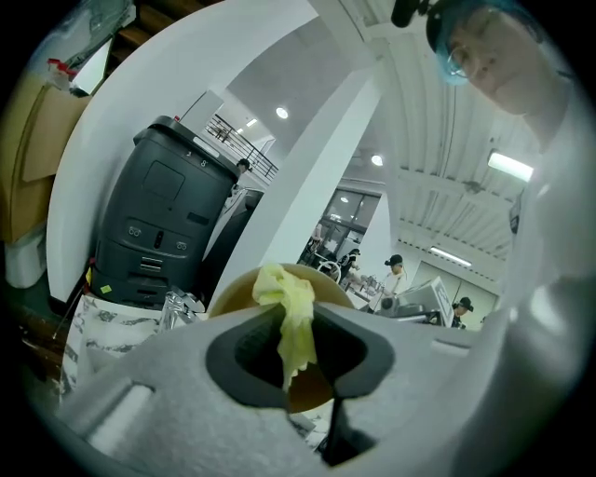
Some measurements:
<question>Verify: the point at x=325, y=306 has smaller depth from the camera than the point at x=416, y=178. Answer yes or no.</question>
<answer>Yes</answer>
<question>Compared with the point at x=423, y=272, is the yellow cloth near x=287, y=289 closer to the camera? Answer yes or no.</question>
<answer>Yes</answer>
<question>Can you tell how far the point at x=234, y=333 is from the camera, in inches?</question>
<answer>2.4 inches</answer>
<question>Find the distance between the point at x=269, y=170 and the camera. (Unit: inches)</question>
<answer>223.2 inches</answer>
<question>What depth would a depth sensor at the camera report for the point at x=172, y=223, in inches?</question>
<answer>20.1 inches</answer>
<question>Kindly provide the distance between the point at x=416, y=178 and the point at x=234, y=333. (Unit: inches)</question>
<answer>105.9 inches</answer>
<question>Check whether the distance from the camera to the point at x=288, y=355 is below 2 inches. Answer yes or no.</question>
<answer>No</answer>
